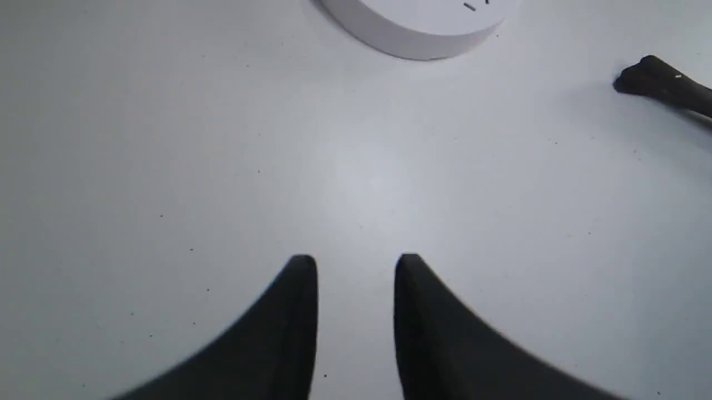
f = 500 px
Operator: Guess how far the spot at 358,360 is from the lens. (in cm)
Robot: 27 cm
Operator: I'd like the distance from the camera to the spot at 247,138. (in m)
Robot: 0.28 m
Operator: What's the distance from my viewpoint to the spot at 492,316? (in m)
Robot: 0.29 m
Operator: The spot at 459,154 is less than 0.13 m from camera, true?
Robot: no
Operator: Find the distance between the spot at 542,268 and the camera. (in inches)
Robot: 12 in
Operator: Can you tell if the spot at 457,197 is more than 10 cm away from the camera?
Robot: yes
